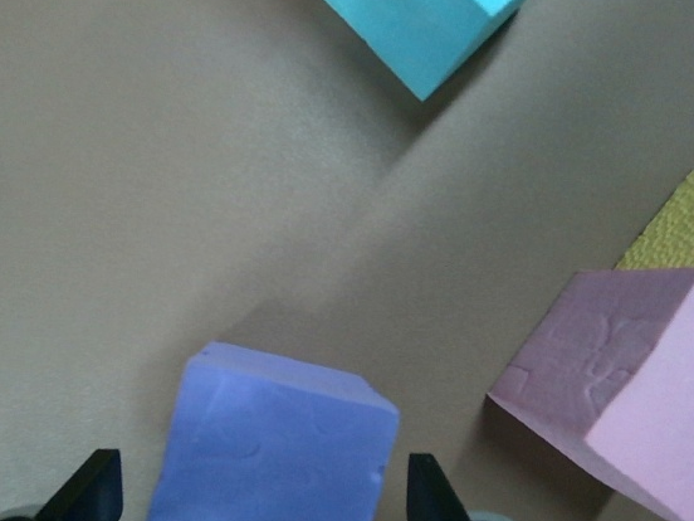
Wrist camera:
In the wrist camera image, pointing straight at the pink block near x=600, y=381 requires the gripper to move up.
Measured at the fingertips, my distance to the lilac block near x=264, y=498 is four centimetres.
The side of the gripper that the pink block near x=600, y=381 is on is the right.
